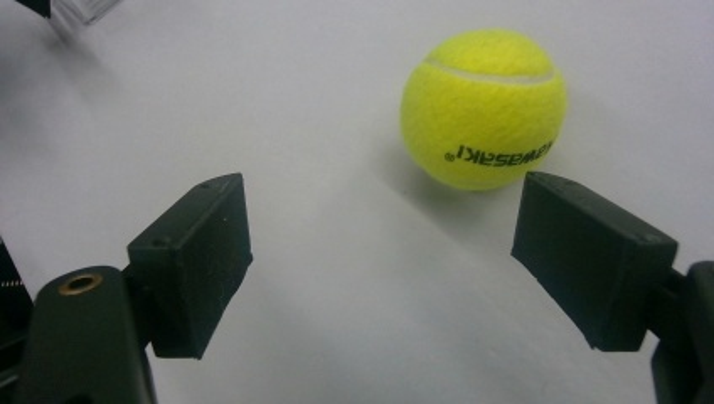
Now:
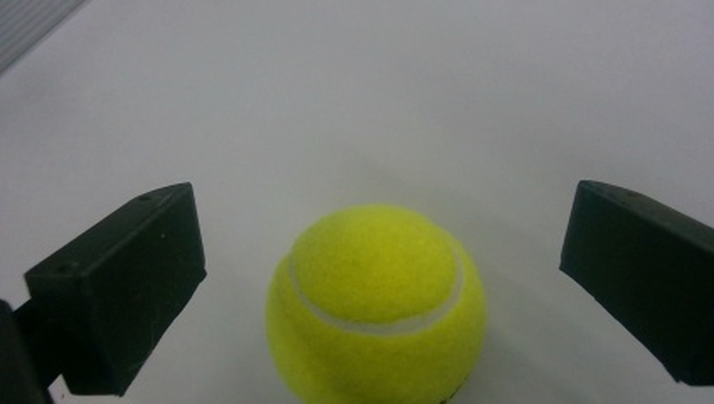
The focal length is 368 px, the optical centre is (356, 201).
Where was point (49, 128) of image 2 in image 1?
[185, 25]
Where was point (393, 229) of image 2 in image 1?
[508, 33]
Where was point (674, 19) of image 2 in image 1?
out of view
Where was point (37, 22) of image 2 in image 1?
out of view
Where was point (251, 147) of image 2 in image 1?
[360, 37]
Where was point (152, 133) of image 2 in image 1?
[274, 28]
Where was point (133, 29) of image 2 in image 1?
out of view
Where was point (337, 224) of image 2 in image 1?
[465, 33]
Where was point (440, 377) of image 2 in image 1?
[538, 121]
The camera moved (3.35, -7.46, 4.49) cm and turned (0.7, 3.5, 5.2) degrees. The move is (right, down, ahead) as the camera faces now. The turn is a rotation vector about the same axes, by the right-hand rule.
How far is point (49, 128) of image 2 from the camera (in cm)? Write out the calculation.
Same point in image 1: (185, 25)
Lens distortion: small
Corrected for the turn = (185, 25) rotated by (-0.7, -3.5, -5.2) degrees = (142, 43)
Shift in x = 142 - 49 = 93 px
Pixels from centre = 142 - 356 = -214 px
Depth = (focal length * move right - pixels from centre * move ahead) / shift = (368 * 3.35 - (-214) * 4.49) / 93 = (1232.8 - (-960.86)) / 93 = 2193.66 / 93 = 23.6 cm
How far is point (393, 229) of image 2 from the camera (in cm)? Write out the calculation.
Same point in image 1: (508, 33)
Lens distortion: small
Corrected for the turn = (508, 33) rotated by (-0.7, -3.5, -5.2) degrees = (467, 30)
Shift in y = 30 - 229 = -199 px
Pixels from centre = 30 - 201 = -171 px
Depth = (focal length * move down - pixels from centre * move ahead) / shift = (368 * (-7.46) - (-171) * 4.49) / (-199) = (-2745.28 - (-767.79)) / (-199) = -1977.49 / (-199) = 9.9 cm
